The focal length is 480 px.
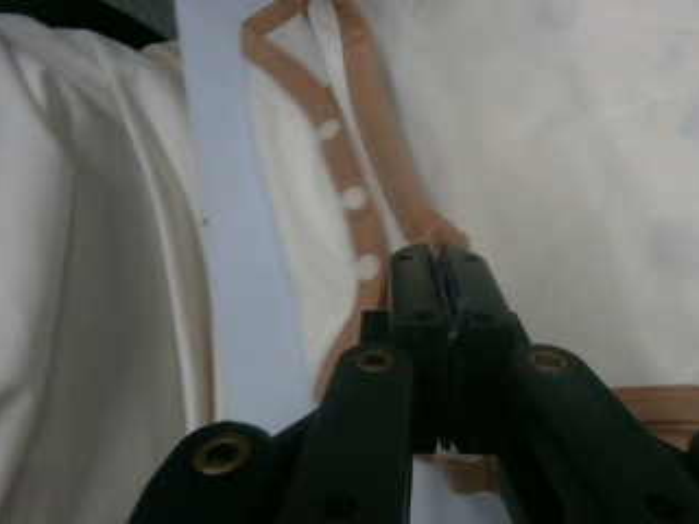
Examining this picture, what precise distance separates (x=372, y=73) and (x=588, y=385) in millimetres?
136

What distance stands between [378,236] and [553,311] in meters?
0.063

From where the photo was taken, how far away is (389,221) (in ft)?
0.539

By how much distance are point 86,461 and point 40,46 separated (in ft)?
0.612

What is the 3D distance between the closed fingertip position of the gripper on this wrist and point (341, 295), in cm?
5.1

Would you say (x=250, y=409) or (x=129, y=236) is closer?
(x=250, y=409)

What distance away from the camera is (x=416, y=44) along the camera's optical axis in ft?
0.627

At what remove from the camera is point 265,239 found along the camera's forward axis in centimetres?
17.2

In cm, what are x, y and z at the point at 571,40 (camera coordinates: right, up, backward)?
(9.0, 9.0, -18.4)

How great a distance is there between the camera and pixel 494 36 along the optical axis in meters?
0.189

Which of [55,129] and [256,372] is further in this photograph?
[55,129]

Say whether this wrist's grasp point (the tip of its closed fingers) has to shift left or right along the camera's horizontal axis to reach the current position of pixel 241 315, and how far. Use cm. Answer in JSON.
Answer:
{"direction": "left", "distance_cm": 5.4}

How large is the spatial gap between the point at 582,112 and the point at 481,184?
0.050 metres

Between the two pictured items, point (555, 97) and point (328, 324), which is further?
point (555, 97)

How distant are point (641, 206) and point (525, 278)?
0.050 m

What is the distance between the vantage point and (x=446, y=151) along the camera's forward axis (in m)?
0.173

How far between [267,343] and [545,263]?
97mm

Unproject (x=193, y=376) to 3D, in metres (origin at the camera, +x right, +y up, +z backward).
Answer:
(-0.061, -0.045, -0.191)

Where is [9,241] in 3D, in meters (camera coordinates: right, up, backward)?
(-0.107, 0.007, -0.158)

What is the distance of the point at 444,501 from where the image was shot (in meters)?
0.125

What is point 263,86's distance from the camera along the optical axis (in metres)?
0.189

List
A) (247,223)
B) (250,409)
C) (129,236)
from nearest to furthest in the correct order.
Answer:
1. (250,409)
2. (247,223)
3. (129,236)

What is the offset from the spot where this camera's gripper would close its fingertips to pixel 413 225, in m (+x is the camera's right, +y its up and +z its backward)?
(0.002, 0.017, -0.029)

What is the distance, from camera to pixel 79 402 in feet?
0.536

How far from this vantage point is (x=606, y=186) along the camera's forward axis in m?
0.163

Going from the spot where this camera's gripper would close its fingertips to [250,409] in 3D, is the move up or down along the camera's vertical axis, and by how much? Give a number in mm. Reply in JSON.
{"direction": "down", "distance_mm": 40}

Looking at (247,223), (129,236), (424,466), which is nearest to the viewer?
(424,466)
